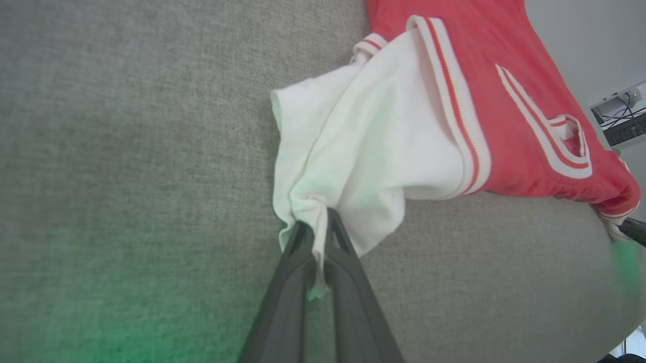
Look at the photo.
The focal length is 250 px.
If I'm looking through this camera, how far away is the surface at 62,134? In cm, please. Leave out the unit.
6.7
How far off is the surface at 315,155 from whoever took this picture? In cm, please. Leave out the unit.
8.5
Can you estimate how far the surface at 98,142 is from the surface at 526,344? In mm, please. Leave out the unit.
215
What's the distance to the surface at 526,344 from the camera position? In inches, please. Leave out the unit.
5.3
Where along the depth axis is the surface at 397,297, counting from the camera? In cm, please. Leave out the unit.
10.4
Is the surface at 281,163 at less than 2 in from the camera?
no
